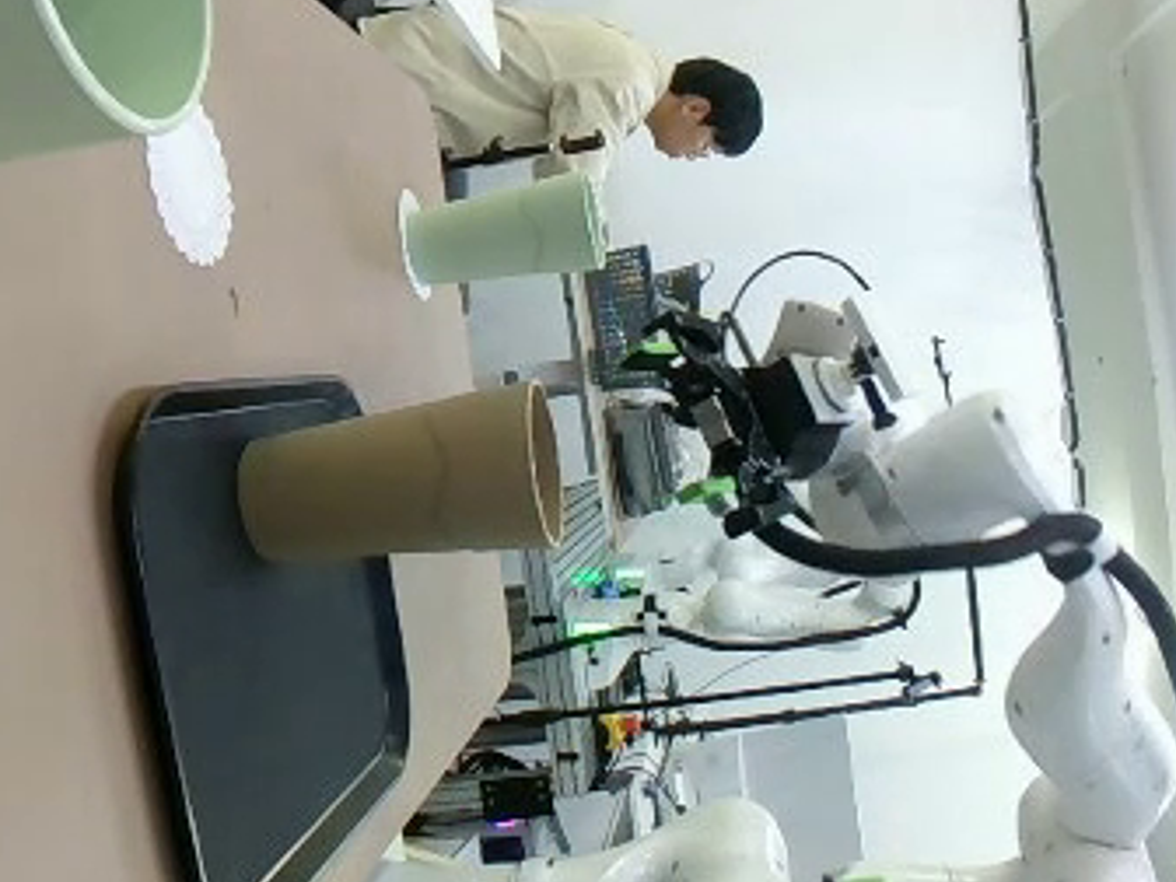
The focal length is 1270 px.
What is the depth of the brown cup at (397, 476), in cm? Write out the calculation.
Actual size ~ 6.7 cm
Opposite edges: (389, 416), (409, 551)
Size in pixels = sqrt((409 - 389)**2 + (551 - 416)**2) = 136 px
Distance from the camera = focal length * actual size / size in pixels = 1270 * 6.7 / 136 = 62.6 cm
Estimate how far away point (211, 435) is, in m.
0.615
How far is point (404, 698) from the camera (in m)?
0.856
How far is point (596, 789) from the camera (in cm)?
246.4
